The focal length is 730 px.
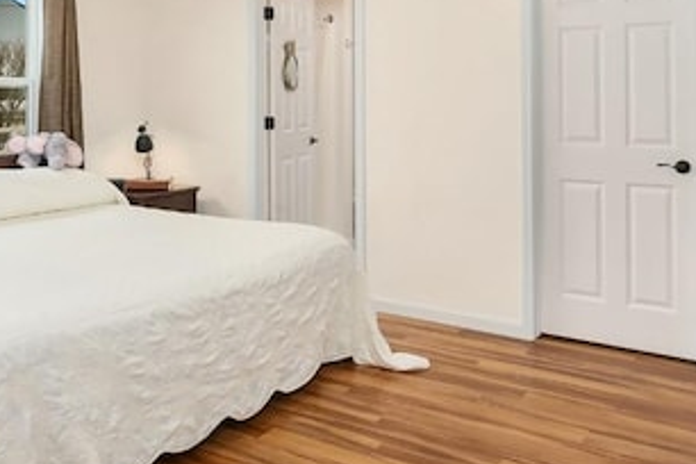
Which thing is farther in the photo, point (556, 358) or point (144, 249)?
point (556, 358)

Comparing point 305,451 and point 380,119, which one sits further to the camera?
point 380,119

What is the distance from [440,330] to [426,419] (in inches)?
44.8

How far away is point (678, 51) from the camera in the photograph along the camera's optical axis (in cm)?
334

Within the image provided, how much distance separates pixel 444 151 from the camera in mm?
3963

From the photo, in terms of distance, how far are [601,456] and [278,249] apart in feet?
4.55

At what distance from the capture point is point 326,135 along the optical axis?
570 centimetres

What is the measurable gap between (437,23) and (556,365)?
185cm

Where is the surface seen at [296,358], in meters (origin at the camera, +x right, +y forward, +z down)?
(-0.21, 3.01, 0.51)

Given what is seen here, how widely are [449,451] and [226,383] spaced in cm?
81

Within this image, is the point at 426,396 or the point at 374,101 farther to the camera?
the point at 374,101

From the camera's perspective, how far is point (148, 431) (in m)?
2.33

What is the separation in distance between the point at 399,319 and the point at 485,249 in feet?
2.15

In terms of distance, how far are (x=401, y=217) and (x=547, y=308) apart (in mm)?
923

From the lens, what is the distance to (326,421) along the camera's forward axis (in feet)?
9.32

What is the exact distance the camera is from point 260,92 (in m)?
4.65

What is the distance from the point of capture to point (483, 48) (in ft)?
12.3

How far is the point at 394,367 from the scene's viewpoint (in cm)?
338

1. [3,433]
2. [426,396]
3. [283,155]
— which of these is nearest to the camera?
[3,433]

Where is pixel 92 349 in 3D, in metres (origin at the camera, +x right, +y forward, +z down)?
(-0.73, 2.09, 0.33)

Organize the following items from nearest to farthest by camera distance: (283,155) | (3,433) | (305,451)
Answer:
(3,433) → (305,451) → (283,155)

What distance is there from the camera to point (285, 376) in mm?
2959

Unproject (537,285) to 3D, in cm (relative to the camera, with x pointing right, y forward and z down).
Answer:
(98, 385, 27)
